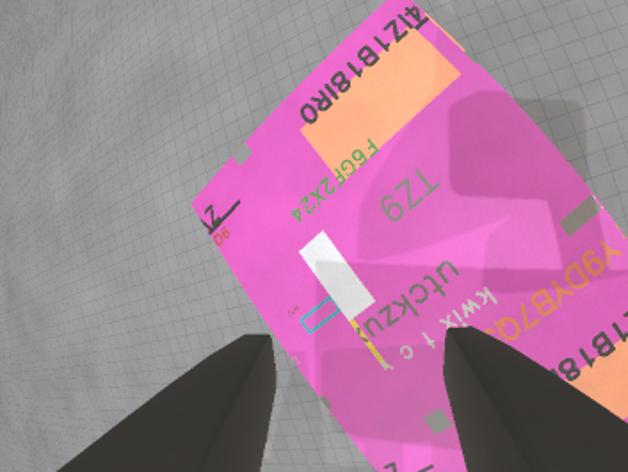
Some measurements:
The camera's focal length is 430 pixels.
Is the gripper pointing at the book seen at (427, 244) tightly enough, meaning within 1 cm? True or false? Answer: False
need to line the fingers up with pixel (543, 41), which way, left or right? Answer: Right
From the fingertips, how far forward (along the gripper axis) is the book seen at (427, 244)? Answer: Approximately 4.1 cm
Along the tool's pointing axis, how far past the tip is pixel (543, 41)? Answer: Approximately 6.1 cm
